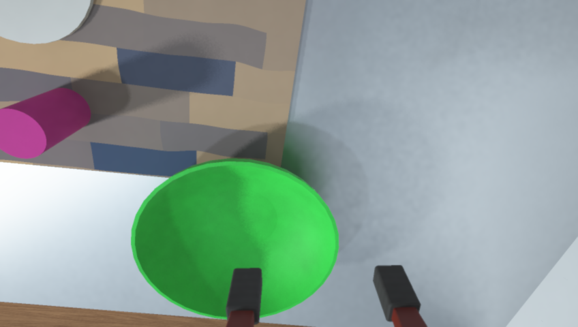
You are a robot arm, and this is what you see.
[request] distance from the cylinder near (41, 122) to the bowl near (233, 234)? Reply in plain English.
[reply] The distance is about 17.4 cm.
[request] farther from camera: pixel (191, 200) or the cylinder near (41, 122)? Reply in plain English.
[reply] Pixel (191, 200), it's more distant.
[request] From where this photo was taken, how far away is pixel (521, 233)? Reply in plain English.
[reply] Looks like 32.9 cm.
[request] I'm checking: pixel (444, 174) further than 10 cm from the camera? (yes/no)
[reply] yes
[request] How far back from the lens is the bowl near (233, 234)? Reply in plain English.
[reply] I'd estimate 29.6 cm.
